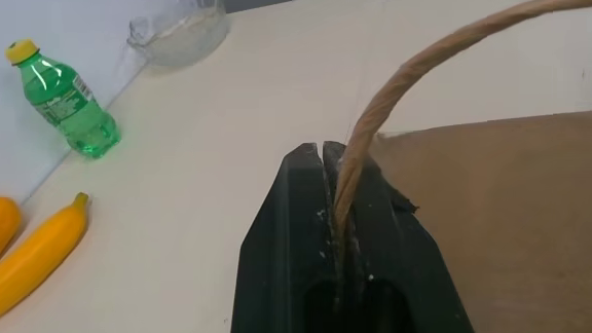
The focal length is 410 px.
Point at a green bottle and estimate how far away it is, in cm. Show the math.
Position in the image: (56, 88)
Opposite edges: (13, 44), (109, 148)
Span in pixels = √((109 - 13)² + (148 - 44)²) = 142 px
Actual span ≈ 16.1 cm
Depth = focal length × actual span / span in pixels = 410 × 16.1 / 142 = 46.5 cm
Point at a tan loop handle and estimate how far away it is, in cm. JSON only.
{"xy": [353, 158], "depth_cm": 7.1}
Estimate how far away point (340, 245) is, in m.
0.063
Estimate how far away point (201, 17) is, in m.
0.645
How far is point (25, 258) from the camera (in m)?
0.370
